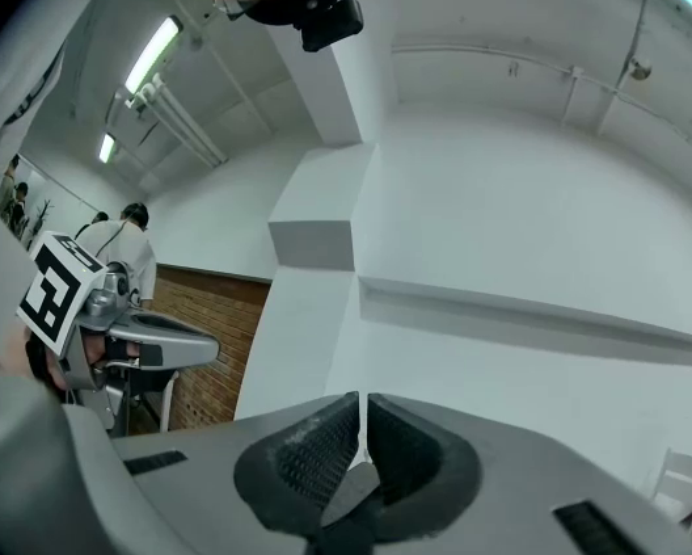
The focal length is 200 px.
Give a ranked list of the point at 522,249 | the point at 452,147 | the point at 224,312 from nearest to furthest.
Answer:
the point at 522,249 < the point at 452,147 < the point at 224,312

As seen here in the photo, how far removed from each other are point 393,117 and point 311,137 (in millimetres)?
822

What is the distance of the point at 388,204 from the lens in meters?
1.007

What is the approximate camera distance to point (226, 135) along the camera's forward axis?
195.3cm

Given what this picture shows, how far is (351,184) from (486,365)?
1059 mm

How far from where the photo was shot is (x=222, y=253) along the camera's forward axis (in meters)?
1.454

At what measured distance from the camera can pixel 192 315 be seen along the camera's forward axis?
4.982 feet

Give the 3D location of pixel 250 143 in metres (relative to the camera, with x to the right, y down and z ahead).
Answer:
(-1.134, -1.596, 2.030)

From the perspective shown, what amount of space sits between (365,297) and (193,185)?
289.9 centimetres

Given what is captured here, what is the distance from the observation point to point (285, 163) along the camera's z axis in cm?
168.0

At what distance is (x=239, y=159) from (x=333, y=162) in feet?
5.801

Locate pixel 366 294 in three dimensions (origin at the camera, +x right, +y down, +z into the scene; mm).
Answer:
(103, 86, 995)

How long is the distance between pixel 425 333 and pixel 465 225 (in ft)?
1.829

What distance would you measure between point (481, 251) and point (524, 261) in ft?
0.701

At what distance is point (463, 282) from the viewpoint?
0.764m

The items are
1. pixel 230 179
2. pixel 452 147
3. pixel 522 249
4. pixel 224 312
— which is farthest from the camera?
pixel 230 179

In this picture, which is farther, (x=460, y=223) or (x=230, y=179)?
(x=230, y=179)

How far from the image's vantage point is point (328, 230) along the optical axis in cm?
86.5

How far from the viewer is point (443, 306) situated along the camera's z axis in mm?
868

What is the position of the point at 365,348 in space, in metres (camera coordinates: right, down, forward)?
(0.089, 0.338, 0.902)

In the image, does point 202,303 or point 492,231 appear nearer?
point 492,231

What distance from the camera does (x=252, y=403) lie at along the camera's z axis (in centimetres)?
79.1

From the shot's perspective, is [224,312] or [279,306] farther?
[224,312]
